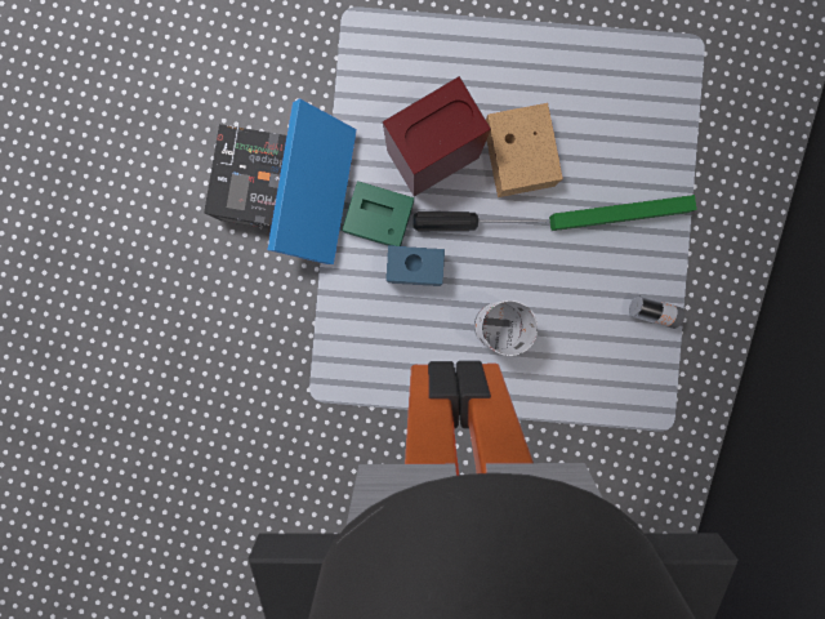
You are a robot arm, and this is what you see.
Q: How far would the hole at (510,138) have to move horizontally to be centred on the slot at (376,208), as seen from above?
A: 17 cm
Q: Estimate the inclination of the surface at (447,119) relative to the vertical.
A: 90 degrees
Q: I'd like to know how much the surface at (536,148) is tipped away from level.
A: 0 degrees
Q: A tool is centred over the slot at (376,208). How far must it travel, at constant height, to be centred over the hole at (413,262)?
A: 8 cm
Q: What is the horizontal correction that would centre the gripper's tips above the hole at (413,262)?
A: 8 cm
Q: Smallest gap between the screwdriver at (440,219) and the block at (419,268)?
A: 2 cm
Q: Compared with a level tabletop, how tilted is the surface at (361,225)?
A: 0 degrees
